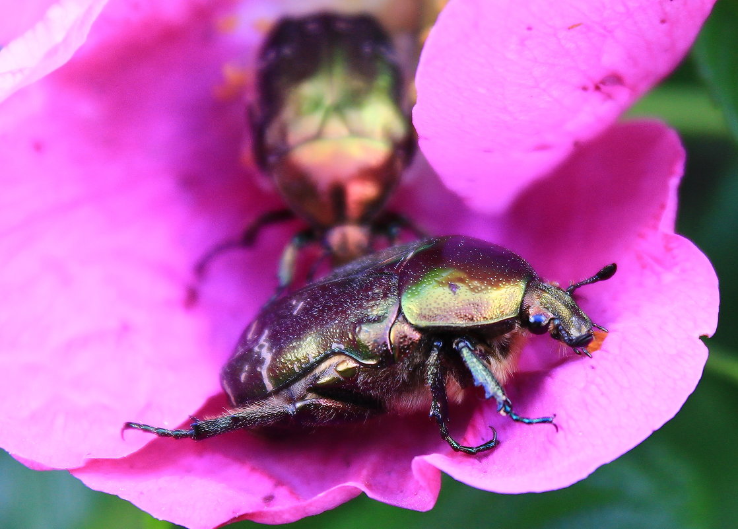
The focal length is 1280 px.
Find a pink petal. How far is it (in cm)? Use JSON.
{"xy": [619, 303], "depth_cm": 6.1}
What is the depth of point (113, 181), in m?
0.073
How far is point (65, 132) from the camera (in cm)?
7.0
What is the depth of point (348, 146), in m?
0.068
